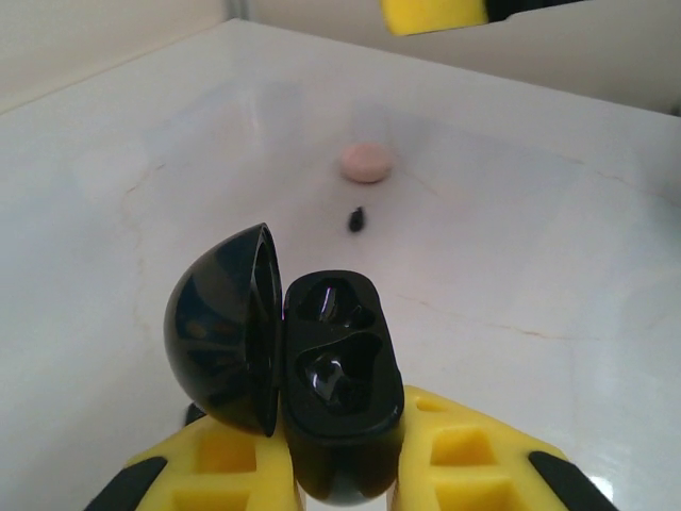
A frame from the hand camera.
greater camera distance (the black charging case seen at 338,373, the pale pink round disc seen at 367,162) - the pale pink round disc
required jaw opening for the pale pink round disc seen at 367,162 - 5 cm
